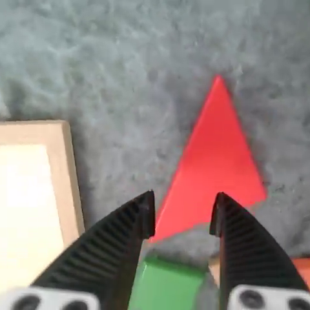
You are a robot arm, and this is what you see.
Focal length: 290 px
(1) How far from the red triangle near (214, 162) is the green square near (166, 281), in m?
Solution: Roughly 0.073 m.
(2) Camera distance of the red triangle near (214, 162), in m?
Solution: It's about 0.151 m away.
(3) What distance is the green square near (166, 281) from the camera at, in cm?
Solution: It's about 16.7 cm away.
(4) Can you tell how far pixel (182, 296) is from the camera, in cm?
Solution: 16.9 cm.
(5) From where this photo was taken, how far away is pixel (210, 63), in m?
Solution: It's roughly 0.137 m from the lens.
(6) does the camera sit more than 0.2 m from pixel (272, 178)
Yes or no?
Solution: No
